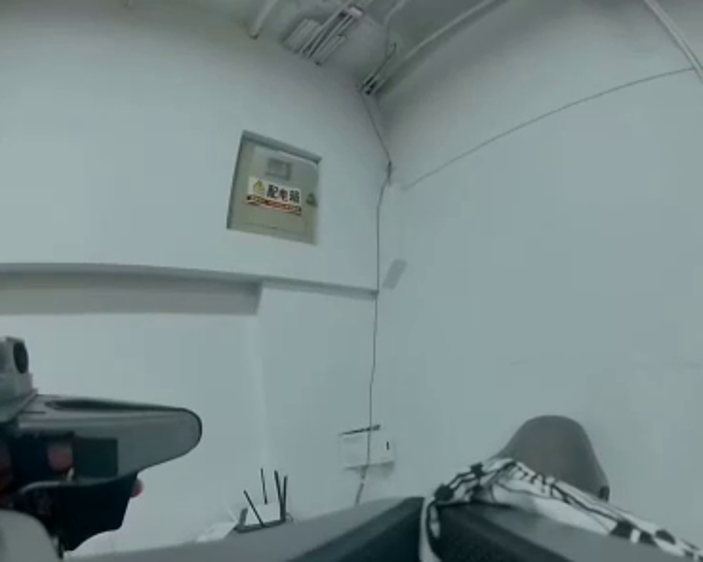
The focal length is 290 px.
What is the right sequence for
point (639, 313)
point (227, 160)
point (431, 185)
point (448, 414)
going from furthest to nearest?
point (431, 185), point (227, 160), point (448, 414), point (639, 313)

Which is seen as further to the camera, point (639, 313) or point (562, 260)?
point (562, 260)

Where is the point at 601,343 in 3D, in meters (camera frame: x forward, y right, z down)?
(0.799, 0.918, 0.190)

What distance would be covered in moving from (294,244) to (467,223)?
35.57 inches

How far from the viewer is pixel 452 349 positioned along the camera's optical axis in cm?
138.7

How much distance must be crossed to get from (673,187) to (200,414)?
7.125 ft

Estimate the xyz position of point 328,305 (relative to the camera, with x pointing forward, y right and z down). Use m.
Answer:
(1.627, -0.128, 0.134)

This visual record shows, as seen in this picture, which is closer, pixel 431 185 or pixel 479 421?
pixel 479 421

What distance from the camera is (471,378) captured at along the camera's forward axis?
1255 mm

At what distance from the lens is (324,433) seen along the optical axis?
1.394m

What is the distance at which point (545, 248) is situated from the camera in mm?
1071

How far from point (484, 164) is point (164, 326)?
173.4cm

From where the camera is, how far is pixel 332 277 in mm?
1631

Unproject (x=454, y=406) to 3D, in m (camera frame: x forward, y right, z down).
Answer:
(1.303, 0.513, 0.635)

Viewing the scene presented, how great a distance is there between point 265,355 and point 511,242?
127.8 centimetres

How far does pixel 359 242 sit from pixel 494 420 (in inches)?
49.49

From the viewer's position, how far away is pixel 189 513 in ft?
3.344

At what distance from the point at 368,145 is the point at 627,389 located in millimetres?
2106

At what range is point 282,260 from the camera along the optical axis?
1.508m

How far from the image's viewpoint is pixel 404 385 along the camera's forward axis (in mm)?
1627

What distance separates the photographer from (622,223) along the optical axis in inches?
32.13

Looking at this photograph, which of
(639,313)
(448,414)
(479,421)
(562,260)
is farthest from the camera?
(448,414)

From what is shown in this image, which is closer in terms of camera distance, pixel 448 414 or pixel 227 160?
pixel 448 414
